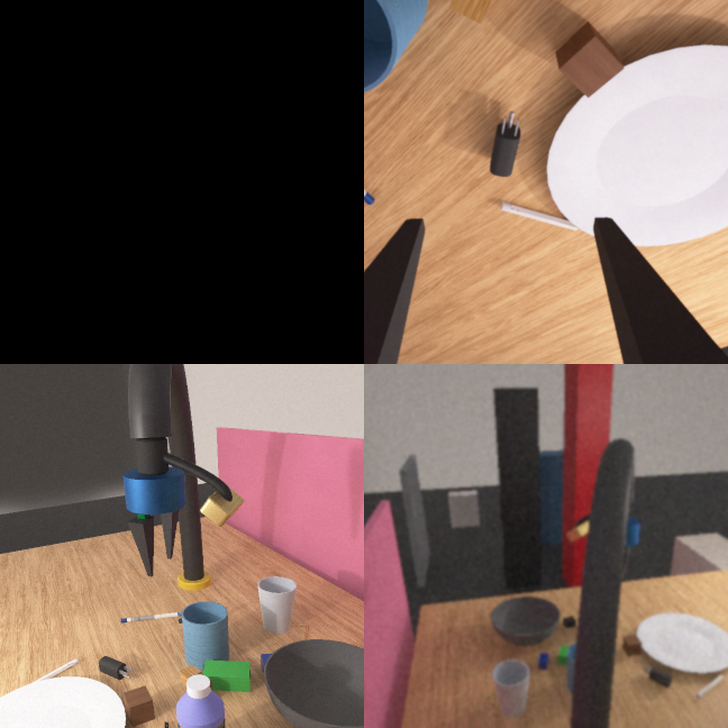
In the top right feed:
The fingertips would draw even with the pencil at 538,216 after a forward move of 24 cm.
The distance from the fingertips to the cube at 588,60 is 21 cm.
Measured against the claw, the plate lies right.
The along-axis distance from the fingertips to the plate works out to 23 cm.
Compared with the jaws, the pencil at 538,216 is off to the right.
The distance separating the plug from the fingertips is 24 cm.
